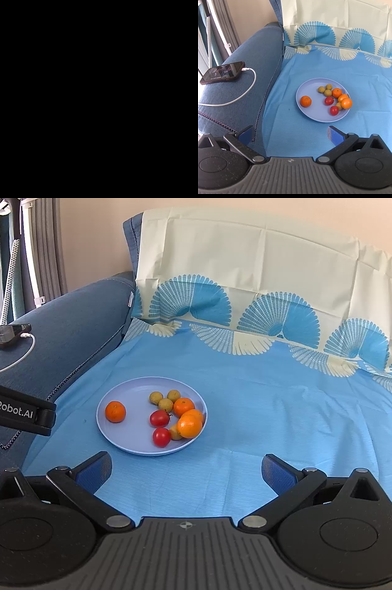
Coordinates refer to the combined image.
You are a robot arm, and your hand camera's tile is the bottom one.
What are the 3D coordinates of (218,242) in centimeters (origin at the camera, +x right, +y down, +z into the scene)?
(6.9, -44.9, 57.9)

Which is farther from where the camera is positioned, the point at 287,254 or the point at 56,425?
the point at 287,254

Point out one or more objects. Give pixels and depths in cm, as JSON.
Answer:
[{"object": "tomato", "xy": [162, 437], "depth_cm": 35.1}, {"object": "larger orange", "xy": [189, 426], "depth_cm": 34.8}, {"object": "pale blue plate", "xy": [131, 440], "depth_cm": 36.2}]

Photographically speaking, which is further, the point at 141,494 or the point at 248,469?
the point at 248,469

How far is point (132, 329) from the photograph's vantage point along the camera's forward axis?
66.8cm

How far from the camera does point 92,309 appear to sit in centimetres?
51.2

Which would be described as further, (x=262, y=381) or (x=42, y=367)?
(x=262, y=381)

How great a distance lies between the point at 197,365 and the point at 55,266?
85.0 centimetres

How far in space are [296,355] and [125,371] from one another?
18.61 inches

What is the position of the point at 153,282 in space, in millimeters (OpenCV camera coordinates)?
(-126, -339, 640)

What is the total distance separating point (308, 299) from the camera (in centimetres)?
60.9

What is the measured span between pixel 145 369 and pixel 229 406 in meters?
0.21

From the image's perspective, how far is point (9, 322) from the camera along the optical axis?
643 millimetres

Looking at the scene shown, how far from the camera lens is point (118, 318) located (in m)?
0.61

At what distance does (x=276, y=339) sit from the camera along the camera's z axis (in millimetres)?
676

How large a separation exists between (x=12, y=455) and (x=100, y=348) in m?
0.35

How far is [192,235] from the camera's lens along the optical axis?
57.9 cm

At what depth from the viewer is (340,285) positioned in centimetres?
56.1
